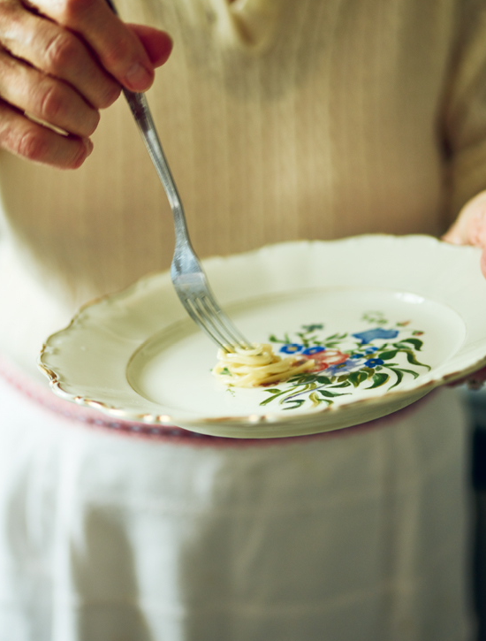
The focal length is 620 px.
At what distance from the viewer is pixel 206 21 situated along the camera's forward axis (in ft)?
1.51

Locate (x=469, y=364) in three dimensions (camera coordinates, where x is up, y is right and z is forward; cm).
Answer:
(-2, 9, 23)

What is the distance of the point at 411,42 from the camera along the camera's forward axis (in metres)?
0.51

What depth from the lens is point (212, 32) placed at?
0.46 m

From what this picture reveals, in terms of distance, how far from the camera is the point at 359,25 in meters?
0.49

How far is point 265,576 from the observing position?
0.49 meters

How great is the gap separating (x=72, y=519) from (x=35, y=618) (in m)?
0.11

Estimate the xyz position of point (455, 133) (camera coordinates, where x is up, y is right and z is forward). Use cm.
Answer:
(17, 19, 56)

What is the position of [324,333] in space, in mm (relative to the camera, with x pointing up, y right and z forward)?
(-8, 47, 355)

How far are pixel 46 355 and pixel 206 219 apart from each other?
0.24m

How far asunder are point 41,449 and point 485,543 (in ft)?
1.70

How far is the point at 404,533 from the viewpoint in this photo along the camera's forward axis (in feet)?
1.71

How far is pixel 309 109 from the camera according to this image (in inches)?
19.6

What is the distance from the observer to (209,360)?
34 centimetres

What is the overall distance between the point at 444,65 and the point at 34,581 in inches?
21.9

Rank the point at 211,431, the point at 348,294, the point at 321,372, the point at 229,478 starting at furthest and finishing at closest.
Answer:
the point at 229,478 > the point at 348,294 > the point at 321,372 > the point at 211,431

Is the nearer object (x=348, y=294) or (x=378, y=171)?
(x=348, y=294)

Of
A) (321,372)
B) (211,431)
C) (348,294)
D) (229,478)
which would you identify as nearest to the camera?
(211,431)

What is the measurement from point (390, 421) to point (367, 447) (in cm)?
3

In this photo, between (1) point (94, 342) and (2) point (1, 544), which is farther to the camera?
(2) point (1, 544)

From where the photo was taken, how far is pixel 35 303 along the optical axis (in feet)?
1.66

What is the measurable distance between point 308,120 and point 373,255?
0.51 feet

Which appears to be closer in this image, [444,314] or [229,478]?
[444,314]
